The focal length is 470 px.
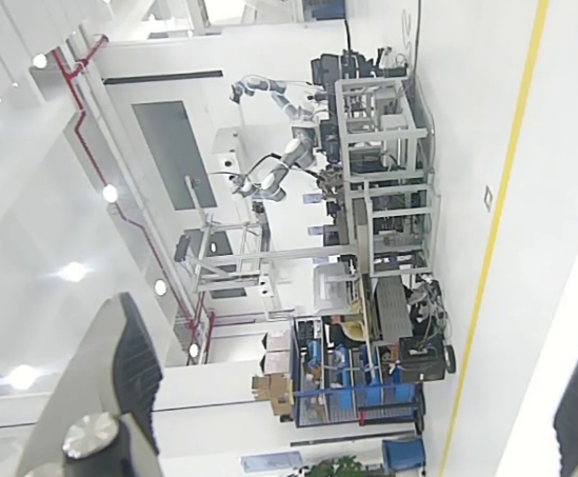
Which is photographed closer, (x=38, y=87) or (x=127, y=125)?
(x=38, y=87)

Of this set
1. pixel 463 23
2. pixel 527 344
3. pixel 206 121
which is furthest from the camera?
pixel 206 121

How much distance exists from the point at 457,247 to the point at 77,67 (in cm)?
460.5

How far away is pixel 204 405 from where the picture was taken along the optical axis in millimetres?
6139

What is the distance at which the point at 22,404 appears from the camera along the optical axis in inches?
225.14

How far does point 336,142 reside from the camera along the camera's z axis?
13.426 ft

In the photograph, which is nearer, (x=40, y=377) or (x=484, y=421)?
(x=484, y=421)

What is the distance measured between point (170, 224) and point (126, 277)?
0.939m

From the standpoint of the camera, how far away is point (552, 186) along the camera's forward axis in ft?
6.169

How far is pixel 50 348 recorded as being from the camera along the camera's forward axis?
19.730 ft

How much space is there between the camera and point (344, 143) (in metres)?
3.965

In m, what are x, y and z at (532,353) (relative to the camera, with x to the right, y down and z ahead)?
(1.240, 0.583, 2.171)

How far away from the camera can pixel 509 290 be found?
2476mm

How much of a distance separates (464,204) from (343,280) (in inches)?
70.95

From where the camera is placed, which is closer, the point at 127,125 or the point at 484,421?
the point at 484,421

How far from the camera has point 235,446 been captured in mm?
5701

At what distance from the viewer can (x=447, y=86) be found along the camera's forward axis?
132.94 inches

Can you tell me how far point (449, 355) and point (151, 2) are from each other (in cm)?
545.7

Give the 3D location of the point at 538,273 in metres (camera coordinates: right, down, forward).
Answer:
(1.201, 0.168, 2.065)

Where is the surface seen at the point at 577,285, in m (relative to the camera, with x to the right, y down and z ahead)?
(0.287, 0.047, 0.421)

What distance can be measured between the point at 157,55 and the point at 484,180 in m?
4.594

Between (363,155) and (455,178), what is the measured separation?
1.022 metres

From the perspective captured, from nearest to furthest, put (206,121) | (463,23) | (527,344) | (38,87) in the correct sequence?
(527,344)
(463,23)
(38,87)
(206,121)
